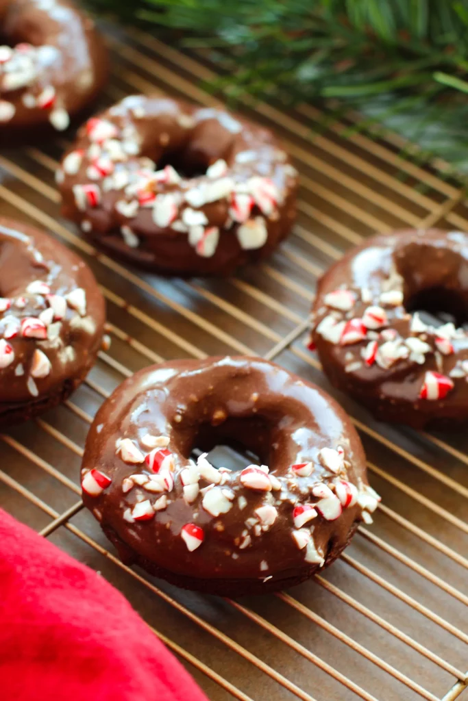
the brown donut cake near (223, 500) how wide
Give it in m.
About 0.080 m, judging by the image.
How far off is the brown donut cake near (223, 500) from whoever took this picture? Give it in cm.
Estimated at 33.0 cm.
